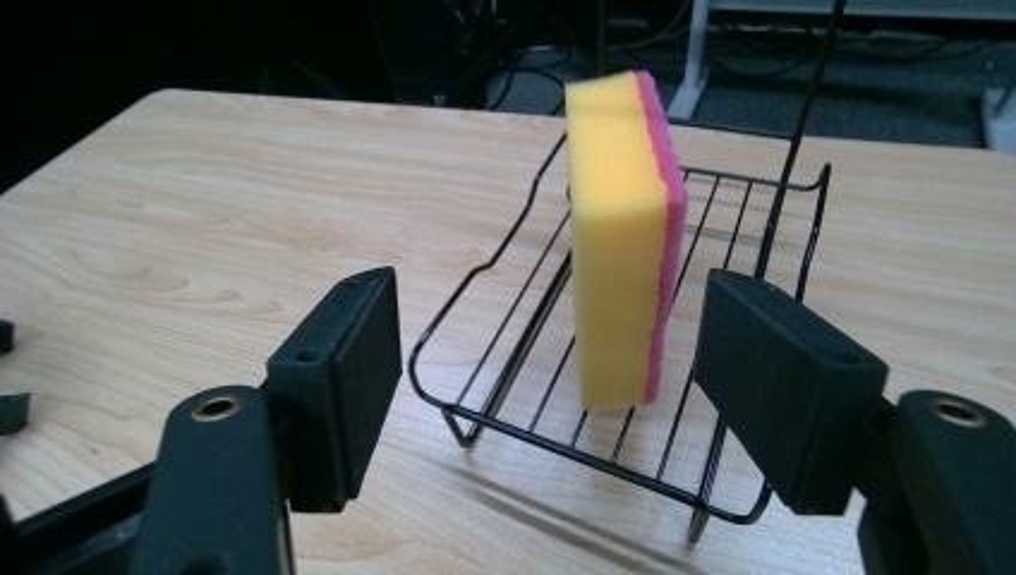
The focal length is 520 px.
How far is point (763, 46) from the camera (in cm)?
167.1
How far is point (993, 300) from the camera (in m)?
0.257
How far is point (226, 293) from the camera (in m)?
0.351
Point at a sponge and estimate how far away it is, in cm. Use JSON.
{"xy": [629, 192], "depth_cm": 13.8}
